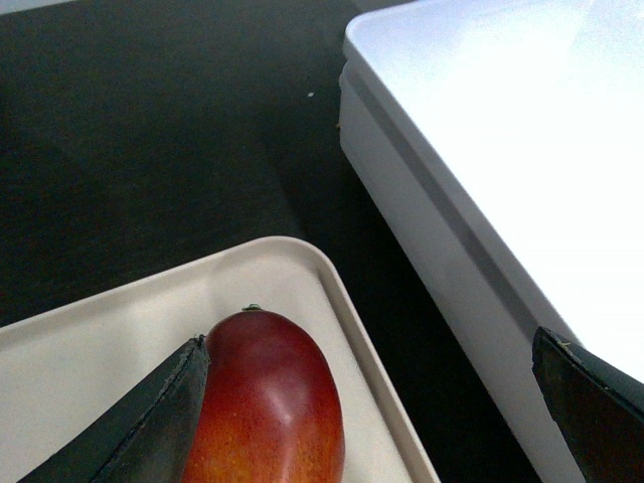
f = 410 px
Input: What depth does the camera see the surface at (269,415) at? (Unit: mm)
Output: 131 mm
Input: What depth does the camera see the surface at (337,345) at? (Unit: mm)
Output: 199 mm
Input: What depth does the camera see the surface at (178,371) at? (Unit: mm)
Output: 84 mm
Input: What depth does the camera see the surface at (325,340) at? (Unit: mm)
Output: 200 mm
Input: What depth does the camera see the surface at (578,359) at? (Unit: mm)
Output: 83 mm
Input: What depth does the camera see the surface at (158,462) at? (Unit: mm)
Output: 76 mm
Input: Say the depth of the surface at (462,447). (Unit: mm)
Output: 178 mm
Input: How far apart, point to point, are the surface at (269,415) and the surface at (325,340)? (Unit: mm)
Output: 72 mm
